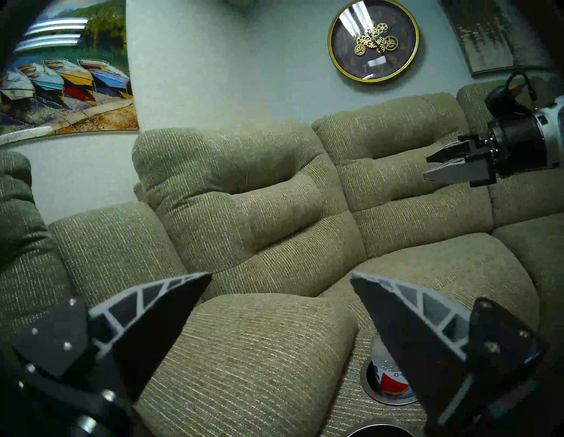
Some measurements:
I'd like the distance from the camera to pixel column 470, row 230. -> Seen from the camera, pixel column 470, row 230 lies at a depth of 776mm.
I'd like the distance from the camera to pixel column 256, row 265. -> Seen from the camera, pixel column 256, row 265 lies at a depth of 621mm.
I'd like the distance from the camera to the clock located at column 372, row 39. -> Seen from the camera, the clock located at column 372, row 39 lies at a depth of 1174mm.
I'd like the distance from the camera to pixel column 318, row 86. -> Seen from the camera, pixel column 318, row 86 lies at a depth of 1472mm.
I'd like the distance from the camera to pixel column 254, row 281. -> Seen from the camera, pixel column 254, row 281 lies at a depth of 591mm.
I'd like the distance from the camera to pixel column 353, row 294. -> Seen from the camera, pixel column 353, row 294 lies at a depth of 586mm.
